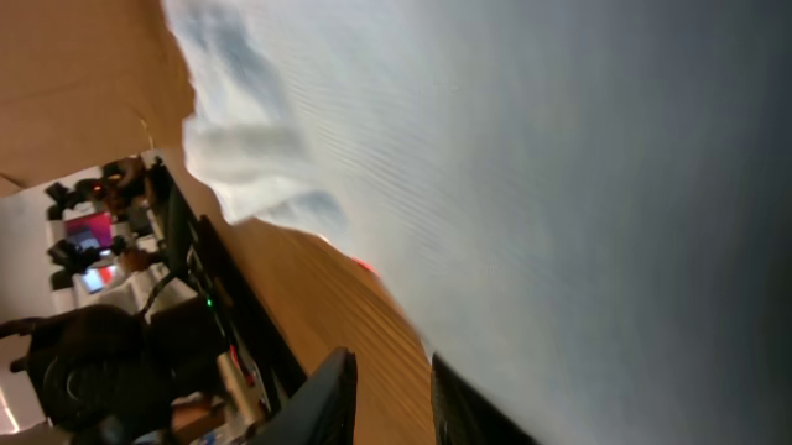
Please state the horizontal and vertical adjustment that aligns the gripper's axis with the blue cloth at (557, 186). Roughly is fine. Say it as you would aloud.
right: three centimetres; up: five centimetres

